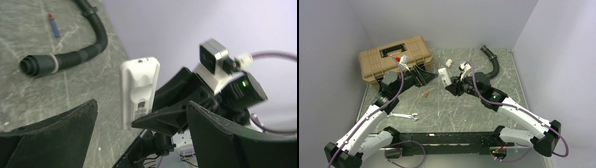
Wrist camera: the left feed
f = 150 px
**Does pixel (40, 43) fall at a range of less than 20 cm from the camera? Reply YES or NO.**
NO

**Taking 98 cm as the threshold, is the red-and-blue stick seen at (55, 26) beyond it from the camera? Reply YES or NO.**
NO

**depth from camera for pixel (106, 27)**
77.0 cm

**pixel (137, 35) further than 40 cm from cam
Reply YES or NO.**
YES

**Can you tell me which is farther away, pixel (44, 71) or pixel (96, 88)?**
Pixel (96, 88)

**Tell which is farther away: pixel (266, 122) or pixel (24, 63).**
Pixel (266, 122)

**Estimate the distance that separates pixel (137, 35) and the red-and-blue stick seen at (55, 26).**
41.3 cm

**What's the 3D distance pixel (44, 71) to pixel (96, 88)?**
19.2 cm

